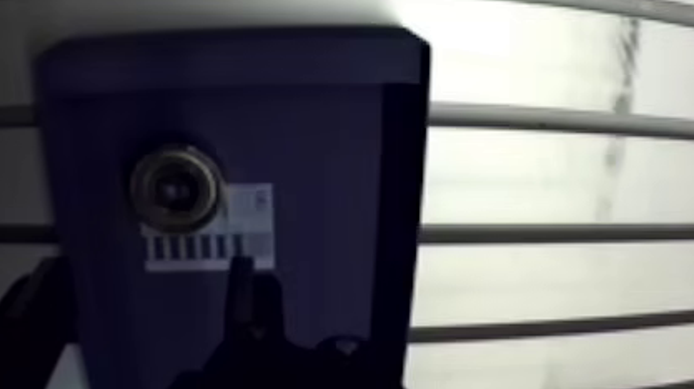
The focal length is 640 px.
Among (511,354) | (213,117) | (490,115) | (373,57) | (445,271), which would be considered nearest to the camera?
(373,57)

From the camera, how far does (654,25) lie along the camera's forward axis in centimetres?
23.5

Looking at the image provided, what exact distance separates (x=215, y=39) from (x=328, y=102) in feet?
0.17

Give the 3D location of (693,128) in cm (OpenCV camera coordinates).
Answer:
(15.9, -3.1, 26.0)

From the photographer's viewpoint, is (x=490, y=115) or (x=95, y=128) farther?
(x=490, y=115)

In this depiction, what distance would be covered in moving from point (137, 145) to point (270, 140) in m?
0.05

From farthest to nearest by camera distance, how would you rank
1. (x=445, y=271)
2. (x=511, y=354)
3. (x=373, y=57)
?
(x=511, y=354) > (x=445, y=271) > (x=373, y=57)

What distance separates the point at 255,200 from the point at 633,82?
0.16 m

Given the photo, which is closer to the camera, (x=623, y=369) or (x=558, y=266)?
(x=558, y=266)

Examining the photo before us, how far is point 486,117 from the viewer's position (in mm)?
244

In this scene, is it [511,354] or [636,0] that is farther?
[511,354]

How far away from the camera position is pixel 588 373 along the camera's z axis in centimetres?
30.3

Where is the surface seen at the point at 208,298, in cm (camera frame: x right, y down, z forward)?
(-5.5, 4.1, 24.8)

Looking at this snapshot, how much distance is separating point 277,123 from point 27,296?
112 millimetres

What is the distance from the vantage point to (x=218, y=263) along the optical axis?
0.24 meters

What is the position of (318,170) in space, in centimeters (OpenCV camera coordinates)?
(-1.0, -0.9, 23.3)

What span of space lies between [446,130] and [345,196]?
46 mm

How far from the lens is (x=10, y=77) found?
208 millimetres

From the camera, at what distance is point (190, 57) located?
0.19 m

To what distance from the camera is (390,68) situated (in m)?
0.20

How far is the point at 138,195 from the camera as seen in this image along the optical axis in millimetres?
218

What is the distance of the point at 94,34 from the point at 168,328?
122 mm

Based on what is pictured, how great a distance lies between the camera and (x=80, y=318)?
0.775 ft
